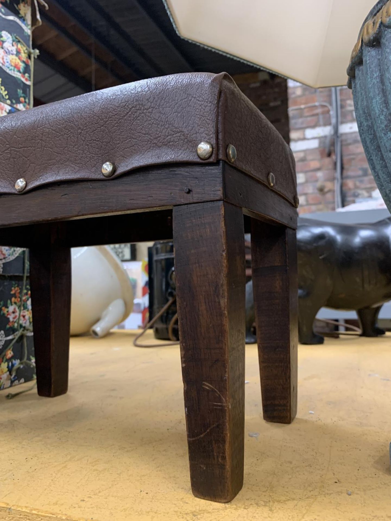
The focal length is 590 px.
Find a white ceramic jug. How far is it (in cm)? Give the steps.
Pixel: (98, 292)
Opposite edges: (98, 246), (98, 337)
Span in the image = 337 - 246 = 91 px
Real span ≈ 15.6 cm
Distance from the camera = focal length * real span / span in the image = 590 * 15.6 / 91 = 101.1 cm
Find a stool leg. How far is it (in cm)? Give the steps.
Pixel: (213, 343)
Opposite edges: (206, 203), (217, 499)
Span in the image = sqrt((217 - 206)^2 + (499 - 203)^2) = 296 px
Real span ≈ 23.1 cm
Distance from the camera = focal length * real span / span in the image = 590 * 23.1 / 296 = 46.0 cm
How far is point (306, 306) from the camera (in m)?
0.870
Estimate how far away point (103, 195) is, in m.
0.479
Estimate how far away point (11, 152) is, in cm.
50.1
